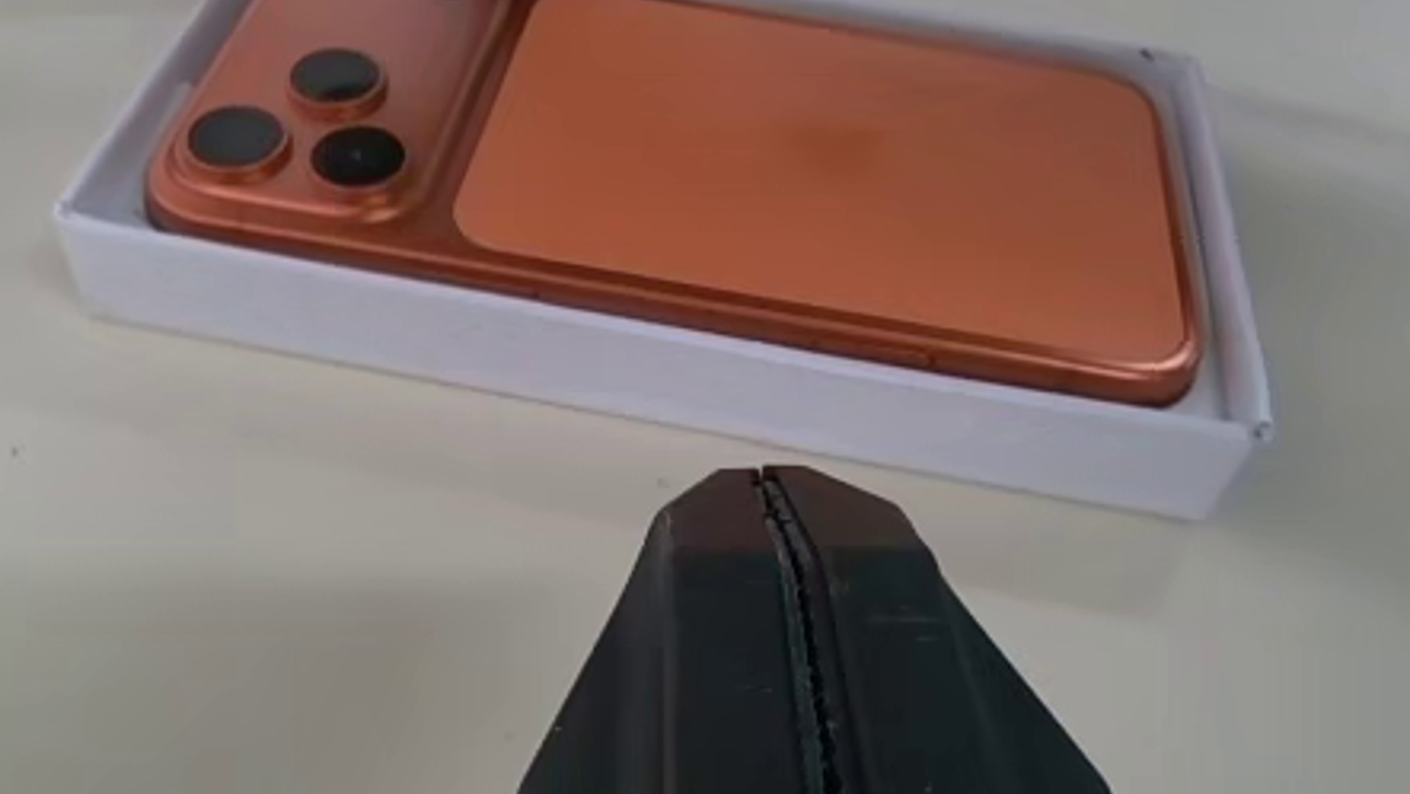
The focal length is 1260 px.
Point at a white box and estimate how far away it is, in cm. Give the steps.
Pixel: (1073, 448)
Endpoints: (132, 105), (1247, 298)
Span in pixels = sqrt((1247 - 132)^2 + (298 - 105)^2) = 1132 px
Actual span: about 17.2 cm
Depth = focal length * actual span / span in pixels = 1260 * 17.2 / 1132 = 19.1 cm
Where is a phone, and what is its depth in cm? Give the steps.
Pixel: (888, 199)
Endpoints: (206, 80), (1187, 248)
Span in pixels = sqrt((1187 - 206)^2 + (248 - 80)^2) = 995 px
Actual span: about 15.2 cm
Depth = focal length * actual span / span in pixels = 1260 * 15.2 / 995 = 19.2 cm
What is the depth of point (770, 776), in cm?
6.2
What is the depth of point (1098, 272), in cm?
18.4
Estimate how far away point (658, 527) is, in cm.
8.4
